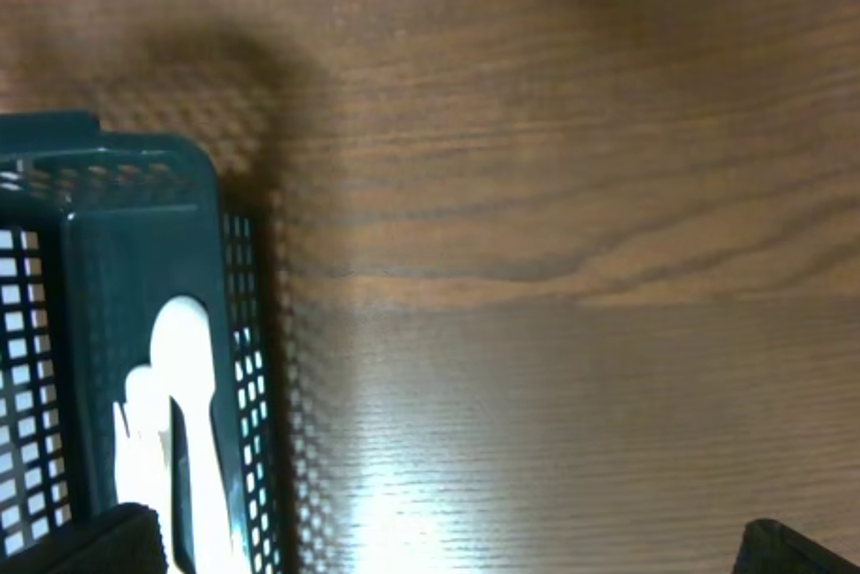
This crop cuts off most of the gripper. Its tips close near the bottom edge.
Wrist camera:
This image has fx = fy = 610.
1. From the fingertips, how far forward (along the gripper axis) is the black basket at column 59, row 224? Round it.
22 cm
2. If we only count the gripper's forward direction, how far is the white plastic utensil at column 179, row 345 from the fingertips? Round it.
20 cm
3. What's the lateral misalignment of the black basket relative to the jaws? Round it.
left: 19 cm
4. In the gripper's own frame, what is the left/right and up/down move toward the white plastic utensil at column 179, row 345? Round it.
left: 13 cm; down: 6 cm
